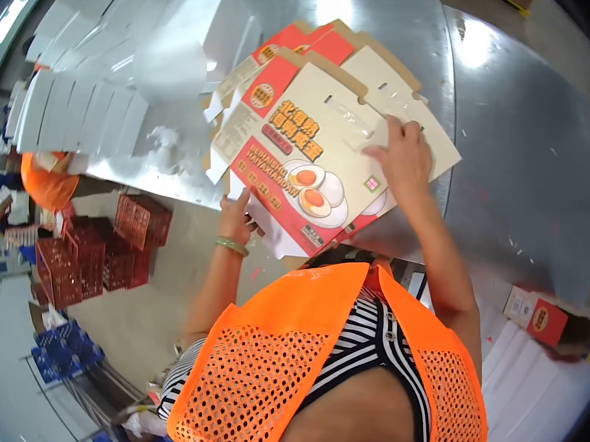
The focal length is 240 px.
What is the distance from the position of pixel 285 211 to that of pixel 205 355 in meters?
0.35

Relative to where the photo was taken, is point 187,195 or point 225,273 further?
point 187,195

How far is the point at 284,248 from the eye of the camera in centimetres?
50.3

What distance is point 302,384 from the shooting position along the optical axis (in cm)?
16.5

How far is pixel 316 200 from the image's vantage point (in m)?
0.46

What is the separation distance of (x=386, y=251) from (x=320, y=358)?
0.41m

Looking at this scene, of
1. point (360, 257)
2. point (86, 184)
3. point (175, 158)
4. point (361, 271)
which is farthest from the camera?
point (86, 184)

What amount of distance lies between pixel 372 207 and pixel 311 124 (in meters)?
0.20

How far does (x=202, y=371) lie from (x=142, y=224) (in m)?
1.62

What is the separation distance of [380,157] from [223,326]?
336 millimetres

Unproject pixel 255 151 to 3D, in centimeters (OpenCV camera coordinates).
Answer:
(-8.5, -15.2, 49.2)

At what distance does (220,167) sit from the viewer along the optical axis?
534 millimetres

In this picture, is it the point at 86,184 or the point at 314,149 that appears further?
the point at 86,184

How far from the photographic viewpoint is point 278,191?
48.7 centimetres

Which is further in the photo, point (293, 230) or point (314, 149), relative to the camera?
point (293, 230)

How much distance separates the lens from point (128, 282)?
153.5 cm

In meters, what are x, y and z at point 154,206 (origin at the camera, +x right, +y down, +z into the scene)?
(-1.060, -0.106, 1.555)

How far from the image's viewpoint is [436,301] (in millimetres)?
316

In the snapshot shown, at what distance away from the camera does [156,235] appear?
156.4 cm

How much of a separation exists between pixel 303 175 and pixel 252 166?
0.12 meters

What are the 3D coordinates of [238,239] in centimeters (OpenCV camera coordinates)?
(-10.5, 3.5, 42.8)

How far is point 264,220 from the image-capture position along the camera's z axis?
51.1 centimetres

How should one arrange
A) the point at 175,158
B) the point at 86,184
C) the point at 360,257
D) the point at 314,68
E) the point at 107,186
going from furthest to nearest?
the point at 107,186 > the point at 86,184 > the point at 360,257 > the point at 175,158 > the point at 314,68
